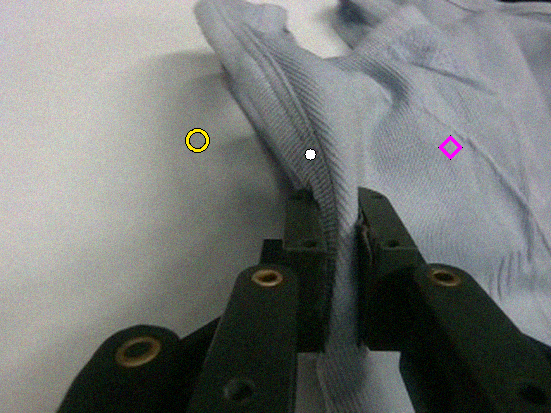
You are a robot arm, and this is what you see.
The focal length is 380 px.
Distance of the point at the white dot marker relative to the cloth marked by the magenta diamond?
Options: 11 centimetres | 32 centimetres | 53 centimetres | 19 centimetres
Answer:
11 centimetres
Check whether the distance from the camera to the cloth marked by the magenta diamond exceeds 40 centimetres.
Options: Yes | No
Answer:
No
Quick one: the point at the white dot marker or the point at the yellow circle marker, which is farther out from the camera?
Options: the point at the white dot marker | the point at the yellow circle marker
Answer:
the point at the yellow circle marker
